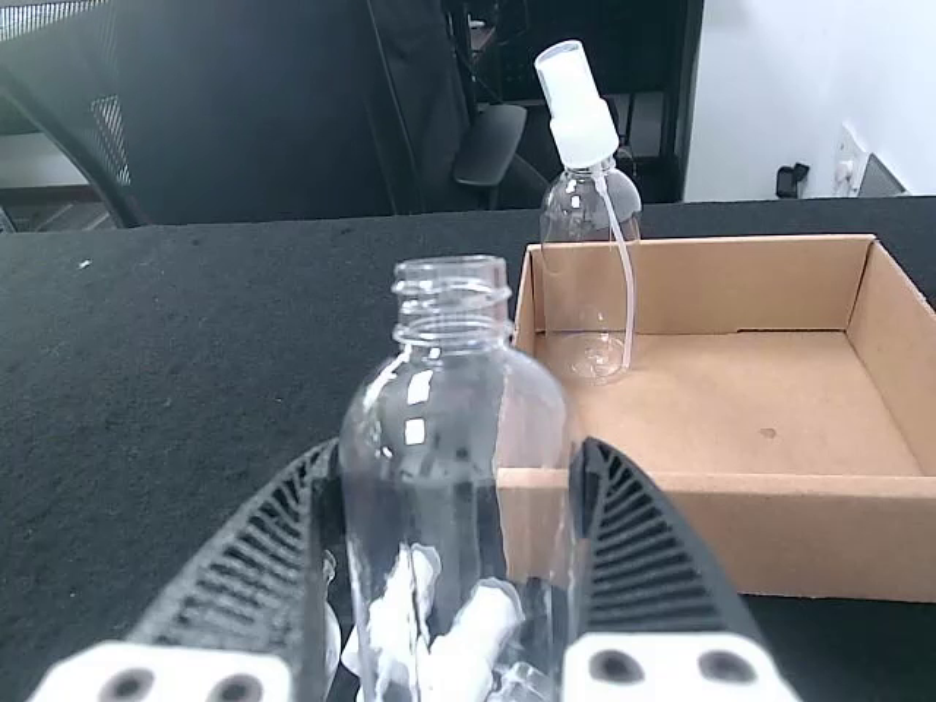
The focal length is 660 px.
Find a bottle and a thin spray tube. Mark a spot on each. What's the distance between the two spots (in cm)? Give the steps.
Bottle: pixel (593, 201), depth ≈ 27.6 cm
Thin spray tube: pixel (595, 168), depth ≈ 27.0 cm
Difference in the image plane ≈ 1.2 cm
Depth difference = 27.6 - 27.0 = 0.6 cm
Total distance = √(difference in the image plane² + depth difference²) = √(1.2² + 0.6²) = 1.3 cm
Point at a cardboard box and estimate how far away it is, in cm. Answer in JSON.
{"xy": [775, 402], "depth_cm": 29.5}
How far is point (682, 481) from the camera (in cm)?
20.6
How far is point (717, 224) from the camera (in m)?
0.421
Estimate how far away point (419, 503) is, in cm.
10.8
